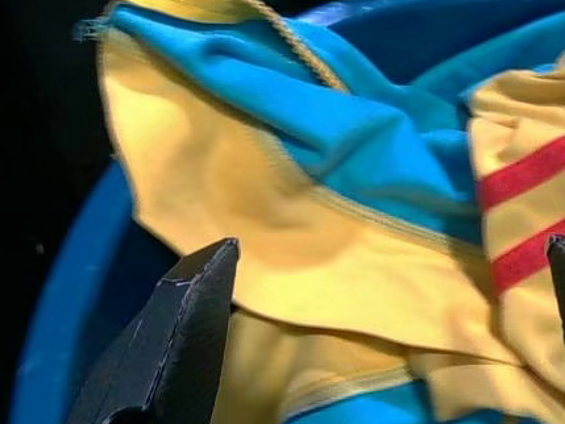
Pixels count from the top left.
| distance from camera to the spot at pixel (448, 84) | 0.22m. |
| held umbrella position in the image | Not in this picture. |
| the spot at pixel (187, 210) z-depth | 0.17m. |
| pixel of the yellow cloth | (333, 269) |
